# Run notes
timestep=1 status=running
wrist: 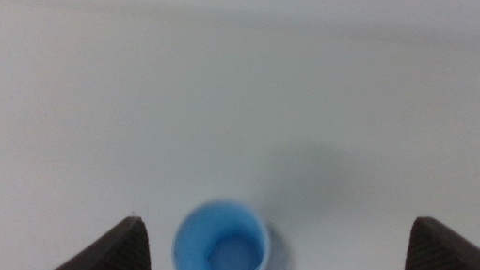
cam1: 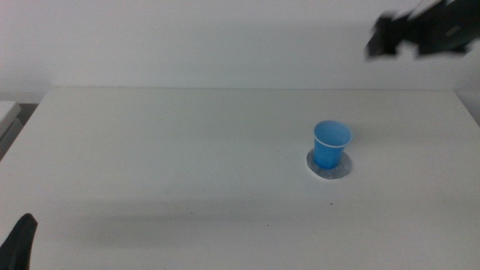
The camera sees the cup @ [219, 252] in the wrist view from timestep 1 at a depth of 36.9 centimetres.
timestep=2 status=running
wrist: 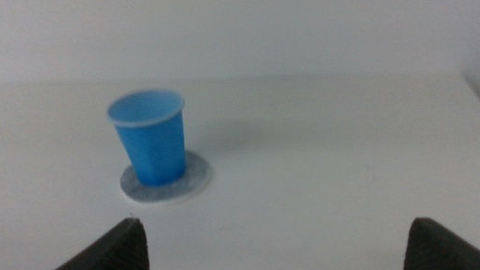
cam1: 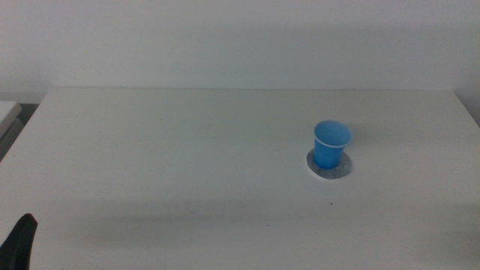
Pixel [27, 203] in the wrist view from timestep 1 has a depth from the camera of 41.0 centimetres.
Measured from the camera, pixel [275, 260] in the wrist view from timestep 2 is 32.6 centimetres away.
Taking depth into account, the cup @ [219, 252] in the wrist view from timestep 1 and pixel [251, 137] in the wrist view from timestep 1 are 11.2 centimetres apart.
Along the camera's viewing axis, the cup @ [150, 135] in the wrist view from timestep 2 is 37.5 centimetres out.
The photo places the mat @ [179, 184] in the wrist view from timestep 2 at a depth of 41.6 centimetres.
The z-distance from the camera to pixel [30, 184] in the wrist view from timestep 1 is 41.7 centimetres.
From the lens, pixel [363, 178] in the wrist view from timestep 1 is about 38.2 centimetres away.
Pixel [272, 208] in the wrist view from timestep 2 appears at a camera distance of 38.0 centimetres.
